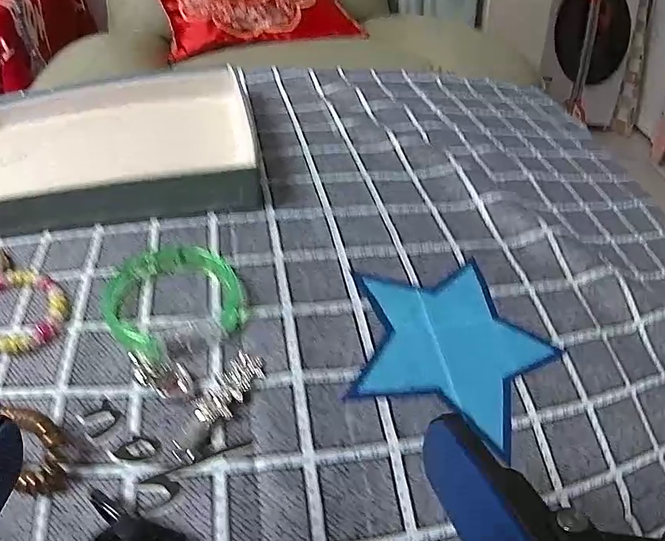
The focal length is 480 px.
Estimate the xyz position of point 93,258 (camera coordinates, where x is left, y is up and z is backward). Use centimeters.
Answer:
(14.8, 0.8, -27.1)

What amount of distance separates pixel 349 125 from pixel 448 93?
0.571ft

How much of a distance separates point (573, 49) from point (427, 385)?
172.6 centimetres

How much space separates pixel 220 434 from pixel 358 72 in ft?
1.538

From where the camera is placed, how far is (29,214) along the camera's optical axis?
275 mm

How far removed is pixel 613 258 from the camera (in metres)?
0.327

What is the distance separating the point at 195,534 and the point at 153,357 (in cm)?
9.4

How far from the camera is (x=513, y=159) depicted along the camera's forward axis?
16.34 inches

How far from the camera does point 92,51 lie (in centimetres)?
76.7

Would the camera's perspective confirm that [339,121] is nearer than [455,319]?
No

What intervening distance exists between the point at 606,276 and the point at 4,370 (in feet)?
1.252

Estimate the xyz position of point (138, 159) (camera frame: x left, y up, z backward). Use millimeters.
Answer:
(156, 93, -359)

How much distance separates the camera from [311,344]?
0.241 metres

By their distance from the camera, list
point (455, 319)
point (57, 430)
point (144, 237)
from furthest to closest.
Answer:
point (144, 237), point (455, 319), point (57, 430)

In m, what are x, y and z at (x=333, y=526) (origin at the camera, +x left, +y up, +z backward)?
(-0.005, -0.103, -0.174)

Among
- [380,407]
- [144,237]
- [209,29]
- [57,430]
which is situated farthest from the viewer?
[209,29]

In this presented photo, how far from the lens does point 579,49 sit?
1.430m

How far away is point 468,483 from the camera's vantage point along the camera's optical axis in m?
0.089

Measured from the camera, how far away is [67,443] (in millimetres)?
181

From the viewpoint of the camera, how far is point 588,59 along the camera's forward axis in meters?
1.398

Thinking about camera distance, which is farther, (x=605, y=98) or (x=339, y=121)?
(x=605, y=98)

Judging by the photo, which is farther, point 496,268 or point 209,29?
point 209,29

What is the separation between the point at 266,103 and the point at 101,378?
336 millimetres
